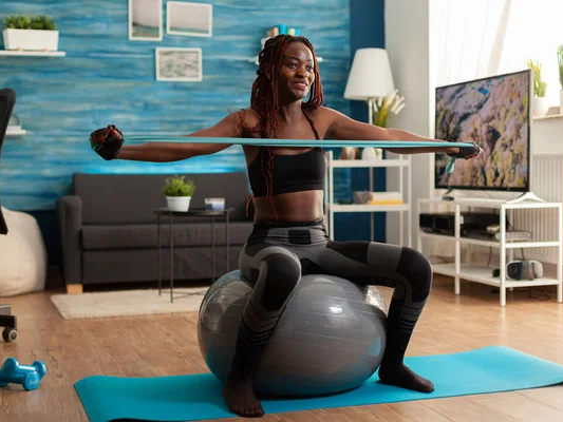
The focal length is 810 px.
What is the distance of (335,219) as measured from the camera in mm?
6636

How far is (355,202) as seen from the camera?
5.74m

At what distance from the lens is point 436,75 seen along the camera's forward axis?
19.0 feet

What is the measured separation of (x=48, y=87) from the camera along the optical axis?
5876mm

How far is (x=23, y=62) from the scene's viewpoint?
5814 mm

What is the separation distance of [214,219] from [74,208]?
3.21ft

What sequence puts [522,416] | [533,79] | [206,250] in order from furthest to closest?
1. [206,250]
2. [533,79]
3. [522,416]

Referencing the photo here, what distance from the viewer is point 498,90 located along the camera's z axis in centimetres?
472

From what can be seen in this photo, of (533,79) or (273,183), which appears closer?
(273,183)

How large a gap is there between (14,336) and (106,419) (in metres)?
1.44

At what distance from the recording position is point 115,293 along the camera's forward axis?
513 cm

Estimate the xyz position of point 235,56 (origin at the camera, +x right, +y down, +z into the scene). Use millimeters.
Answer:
(-359, -1196, 6266)

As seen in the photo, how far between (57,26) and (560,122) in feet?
11.7

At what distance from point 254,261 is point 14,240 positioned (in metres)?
3.18

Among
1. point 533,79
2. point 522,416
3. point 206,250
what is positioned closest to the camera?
point 522,416

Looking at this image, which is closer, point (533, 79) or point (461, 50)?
point (533, 79)

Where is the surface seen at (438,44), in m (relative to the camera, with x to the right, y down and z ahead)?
(1.12, -1.19, 5.78)

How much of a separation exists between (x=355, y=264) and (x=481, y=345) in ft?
3.65

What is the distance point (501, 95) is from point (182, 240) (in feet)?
7.27

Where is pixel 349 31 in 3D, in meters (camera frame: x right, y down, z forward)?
(0.54, -1.45, 6.52)

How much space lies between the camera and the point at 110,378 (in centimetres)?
287

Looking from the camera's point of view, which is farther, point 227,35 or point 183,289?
point 227,35

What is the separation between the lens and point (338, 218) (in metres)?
6.64
